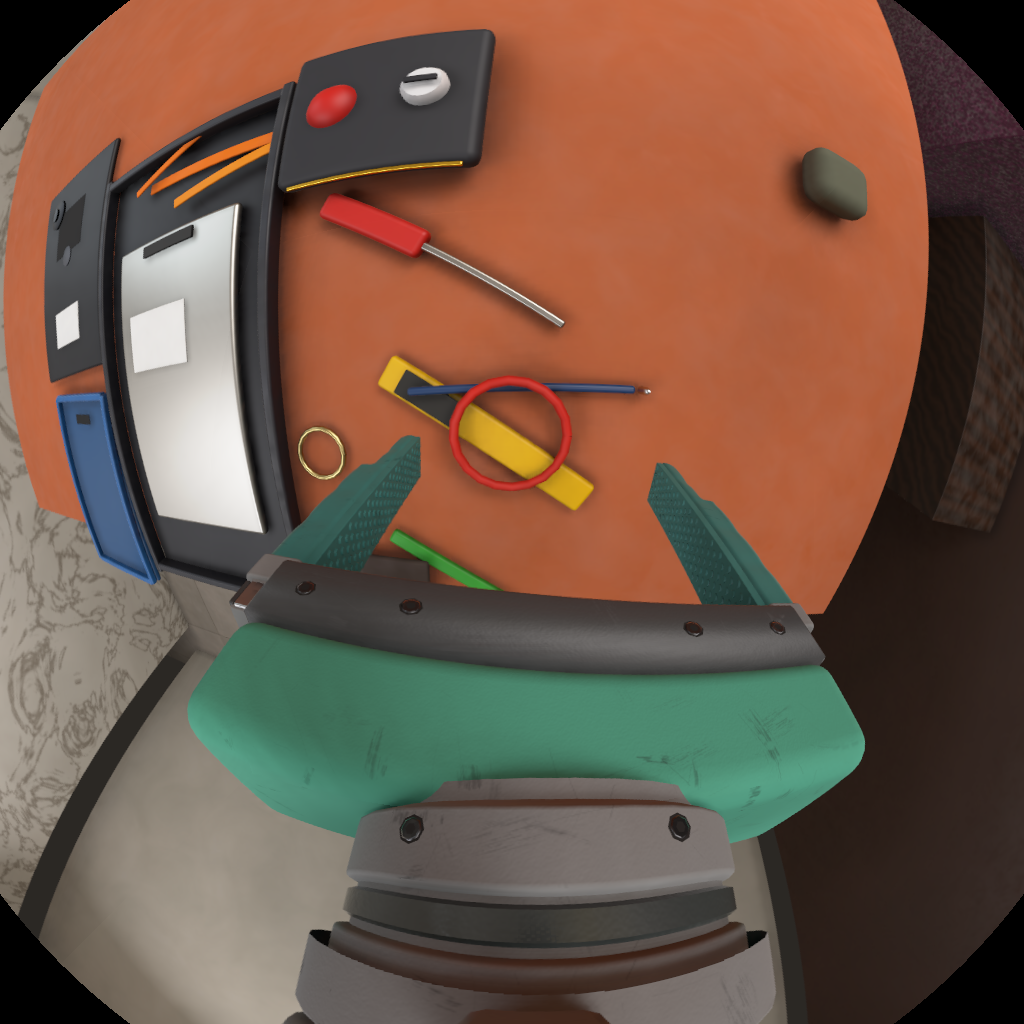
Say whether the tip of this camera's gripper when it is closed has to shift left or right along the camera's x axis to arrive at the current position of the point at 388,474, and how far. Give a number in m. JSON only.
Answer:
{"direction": "left", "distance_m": 0.066}

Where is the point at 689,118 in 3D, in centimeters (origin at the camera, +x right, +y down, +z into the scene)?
(12.8, -28.4, 15.1)

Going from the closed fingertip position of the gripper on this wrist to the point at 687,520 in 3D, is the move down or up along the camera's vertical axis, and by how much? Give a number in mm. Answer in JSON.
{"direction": "down", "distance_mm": 27}

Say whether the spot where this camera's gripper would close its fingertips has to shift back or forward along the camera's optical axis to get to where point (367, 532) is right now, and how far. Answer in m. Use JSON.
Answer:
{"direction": "back", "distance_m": 0.070}

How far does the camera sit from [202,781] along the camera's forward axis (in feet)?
3.427

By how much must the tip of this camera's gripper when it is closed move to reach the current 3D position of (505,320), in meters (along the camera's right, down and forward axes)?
(-0.019, -0.107, 0.034)

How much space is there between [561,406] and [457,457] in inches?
3.19

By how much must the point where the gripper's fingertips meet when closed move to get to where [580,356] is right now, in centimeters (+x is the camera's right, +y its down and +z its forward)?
(3.3, -8.4, 4.3)

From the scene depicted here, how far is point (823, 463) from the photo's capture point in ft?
0.876

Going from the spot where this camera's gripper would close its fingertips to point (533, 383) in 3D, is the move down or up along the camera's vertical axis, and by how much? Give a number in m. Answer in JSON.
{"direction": "up", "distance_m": 0.060}

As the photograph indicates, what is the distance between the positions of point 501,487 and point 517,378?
0.081 meters

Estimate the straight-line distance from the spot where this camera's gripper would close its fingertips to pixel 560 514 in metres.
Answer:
0.108

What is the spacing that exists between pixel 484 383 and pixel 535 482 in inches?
3.19

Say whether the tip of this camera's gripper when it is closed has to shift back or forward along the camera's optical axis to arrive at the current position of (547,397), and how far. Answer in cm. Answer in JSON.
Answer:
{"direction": "forward", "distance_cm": 4.1}

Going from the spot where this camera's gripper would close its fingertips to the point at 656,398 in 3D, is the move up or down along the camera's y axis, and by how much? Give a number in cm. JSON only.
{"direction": "up", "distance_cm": 5.9}

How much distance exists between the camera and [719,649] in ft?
0.221

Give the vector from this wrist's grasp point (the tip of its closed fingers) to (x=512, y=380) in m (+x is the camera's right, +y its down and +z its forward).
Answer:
(-0.014, -0.062, 0.035)

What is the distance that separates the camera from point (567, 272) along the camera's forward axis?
0.729 ft

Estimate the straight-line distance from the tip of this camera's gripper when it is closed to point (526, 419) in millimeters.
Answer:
80

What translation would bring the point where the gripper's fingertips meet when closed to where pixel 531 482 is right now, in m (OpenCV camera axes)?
(0.000, 0.002, 0.074)
